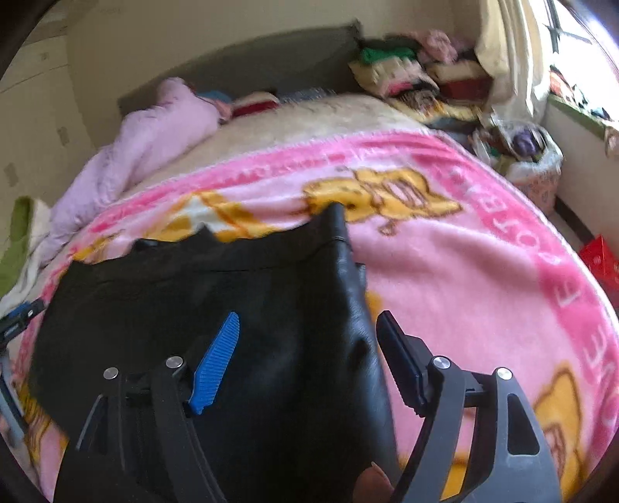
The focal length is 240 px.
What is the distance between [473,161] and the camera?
358 millimetres

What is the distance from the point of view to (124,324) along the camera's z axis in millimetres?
156

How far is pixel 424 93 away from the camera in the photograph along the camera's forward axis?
100.5 cm

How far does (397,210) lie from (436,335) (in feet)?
0.542

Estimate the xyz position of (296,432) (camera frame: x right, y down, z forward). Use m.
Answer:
(-0.006, 0.090, 0.095)

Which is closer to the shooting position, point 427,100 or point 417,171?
point 417,171

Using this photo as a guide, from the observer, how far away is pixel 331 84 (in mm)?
1433

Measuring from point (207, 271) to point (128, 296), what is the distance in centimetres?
9.4

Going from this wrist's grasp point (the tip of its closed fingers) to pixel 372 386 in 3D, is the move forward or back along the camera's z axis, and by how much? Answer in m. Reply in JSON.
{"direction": "back", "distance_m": 0.029}

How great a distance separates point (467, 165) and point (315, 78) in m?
1.576

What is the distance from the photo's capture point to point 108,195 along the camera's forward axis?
0.618 m

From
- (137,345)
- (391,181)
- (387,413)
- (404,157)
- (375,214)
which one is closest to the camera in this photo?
(387,413)

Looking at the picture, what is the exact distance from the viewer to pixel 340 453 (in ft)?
0.260

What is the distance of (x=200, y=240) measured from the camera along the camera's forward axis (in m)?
0.252

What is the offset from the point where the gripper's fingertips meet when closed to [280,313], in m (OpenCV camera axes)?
(-0.019, 0.001, 0.016)

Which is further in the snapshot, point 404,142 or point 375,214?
point 404,142

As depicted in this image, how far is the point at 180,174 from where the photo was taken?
637 mm

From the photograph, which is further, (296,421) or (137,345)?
(137,345)

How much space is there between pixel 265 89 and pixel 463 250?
182.6cm

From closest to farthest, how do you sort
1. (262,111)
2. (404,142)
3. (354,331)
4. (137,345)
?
1. (354,331)
2. (137,345)
3. (404,142)
4. (262,111)

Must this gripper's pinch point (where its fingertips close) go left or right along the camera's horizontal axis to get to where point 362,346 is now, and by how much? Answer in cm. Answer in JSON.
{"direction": "right", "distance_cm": 2.7}

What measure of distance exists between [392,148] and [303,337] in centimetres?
44.5

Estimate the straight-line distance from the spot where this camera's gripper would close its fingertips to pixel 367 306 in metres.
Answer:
0.036

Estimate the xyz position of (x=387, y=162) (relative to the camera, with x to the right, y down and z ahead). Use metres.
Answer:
(0.144, -0.167, 0.395)

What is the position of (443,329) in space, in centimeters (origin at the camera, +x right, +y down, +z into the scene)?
(10.3, 5.7, 15.3)

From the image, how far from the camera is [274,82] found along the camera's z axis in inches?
56.20

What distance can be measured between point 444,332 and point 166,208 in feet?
1.577
